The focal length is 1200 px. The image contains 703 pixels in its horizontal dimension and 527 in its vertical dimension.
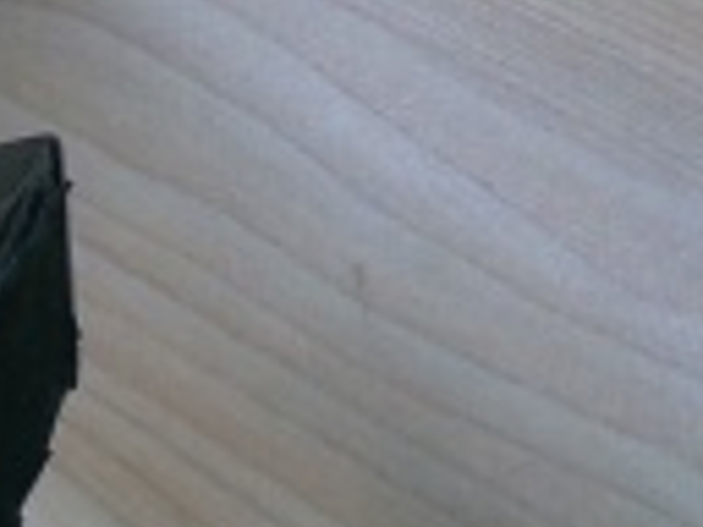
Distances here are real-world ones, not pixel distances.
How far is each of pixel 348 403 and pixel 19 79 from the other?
8.3cm

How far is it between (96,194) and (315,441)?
5.5 cm

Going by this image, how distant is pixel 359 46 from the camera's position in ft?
0.645

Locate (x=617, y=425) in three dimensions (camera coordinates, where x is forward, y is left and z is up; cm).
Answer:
(16.5, -3.6, -2.1)

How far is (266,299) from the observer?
0.180 metres

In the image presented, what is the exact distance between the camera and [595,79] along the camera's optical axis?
18.7 centimetres

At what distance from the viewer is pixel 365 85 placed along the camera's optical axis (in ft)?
0.634

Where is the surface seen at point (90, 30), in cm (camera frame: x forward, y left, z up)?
(20.6, 4.6, 4.1)

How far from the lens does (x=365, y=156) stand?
7.38 inches

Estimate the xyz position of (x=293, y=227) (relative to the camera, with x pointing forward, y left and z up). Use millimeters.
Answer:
(184, 9, 6)

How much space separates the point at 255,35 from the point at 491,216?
0.174 feet

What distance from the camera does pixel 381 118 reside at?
0.624 feet

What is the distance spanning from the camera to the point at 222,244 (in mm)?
185

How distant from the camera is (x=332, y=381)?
0.173 m

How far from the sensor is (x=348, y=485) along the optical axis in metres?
0.166
